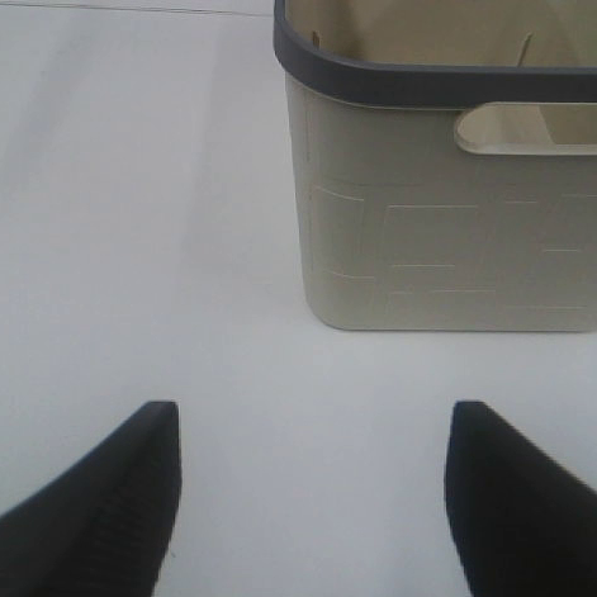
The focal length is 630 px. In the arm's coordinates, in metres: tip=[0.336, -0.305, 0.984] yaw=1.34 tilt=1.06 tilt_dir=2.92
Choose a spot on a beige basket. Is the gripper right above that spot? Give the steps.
Beige basket: at (477, 241)
Going straight down, the gripper lands: below the picture
Gap right in the picture ≈ 0.078 m
Gap up in the picture ≈ 0.152 m
Picture right, in the arm's axes = (cos(yaw), sin(yaw)) = (cos(1.34), sin(1.34)) = (0.229, 0.973)
Picture up, in the arm's axes = (-sin(yaw), cos(yaw)) = (-0.973, 0.229)
Move = gap right * picture right + gap up * picture up = 0.078 * (0.229, 0.973) + 0.152 * (-0.973, 0.229) = (-0.130, 0.111) m
New position = tip + move = (0.336, -0.305) + (-0.130, 0.111) = (0.206, -0.194) m
Length of the move = sqrt((-0.130)^2 + 0.111^2) = 0.171 m
Lined up (within 0.02 m)? 0.171 >= 0.02, so no
